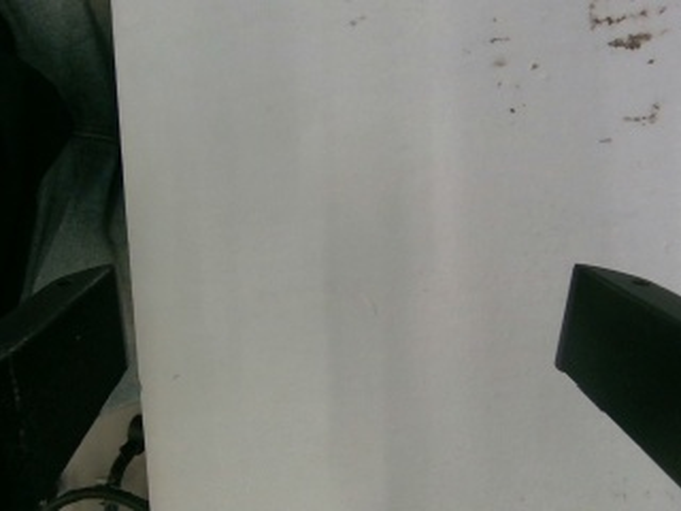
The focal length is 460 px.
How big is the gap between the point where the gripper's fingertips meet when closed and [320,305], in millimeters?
103

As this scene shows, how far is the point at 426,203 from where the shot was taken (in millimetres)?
212

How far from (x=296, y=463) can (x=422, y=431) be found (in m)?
0.060

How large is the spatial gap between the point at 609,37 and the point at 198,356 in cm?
23.2

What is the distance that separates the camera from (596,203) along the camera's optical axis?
209 millimetres

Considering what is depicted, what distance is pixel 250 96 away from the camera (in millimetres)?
217

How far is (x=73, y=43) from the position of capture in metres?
0.349

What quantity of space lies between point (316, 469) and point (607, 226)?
0.550 ft

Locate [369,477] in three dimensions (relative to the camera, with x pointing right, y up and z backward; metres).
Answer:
(0.013, -0.102, -0.213)

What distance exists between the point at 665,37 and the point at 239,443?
25.9cm

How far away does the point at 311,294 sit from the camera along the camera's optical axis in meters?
0.214

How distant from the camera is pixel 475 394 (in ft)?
0.691

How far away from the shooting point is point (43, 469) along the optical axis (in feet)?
0.214

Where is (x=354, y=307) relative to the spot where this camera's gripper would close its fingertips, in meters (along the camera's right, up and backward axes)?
(0.008, -0.017, -0.101)

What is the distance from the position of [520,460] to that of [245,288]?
144mm

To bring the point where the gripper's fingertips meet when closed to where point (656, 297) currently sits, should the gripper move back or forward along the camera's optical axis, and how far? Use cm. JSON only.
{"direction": "back", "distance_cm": 3.3}

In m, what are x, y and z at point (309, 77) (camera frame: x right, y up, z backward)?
(-0.015, 0.083, -0.215)

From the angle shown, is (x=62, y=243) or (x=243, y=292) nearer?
(x=243, y=292)

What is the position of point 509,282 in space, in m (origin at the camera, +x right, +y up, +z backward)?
(0.073, -0.012, -0.210)

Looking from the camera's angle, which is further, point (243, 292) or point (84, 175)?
point (84, 175)

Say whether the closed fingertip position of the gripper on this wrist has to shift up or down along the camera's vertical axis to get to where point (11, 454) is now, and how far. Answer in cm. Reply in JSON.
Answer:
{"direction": "down", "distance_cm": 2.1}

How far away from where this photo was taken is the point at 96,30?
0.354 m

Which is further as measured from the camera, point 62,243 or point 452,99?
point 62,243

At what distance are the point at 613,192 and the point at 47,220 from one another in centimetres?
35.4

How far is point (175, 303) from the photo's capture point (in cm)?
21.8
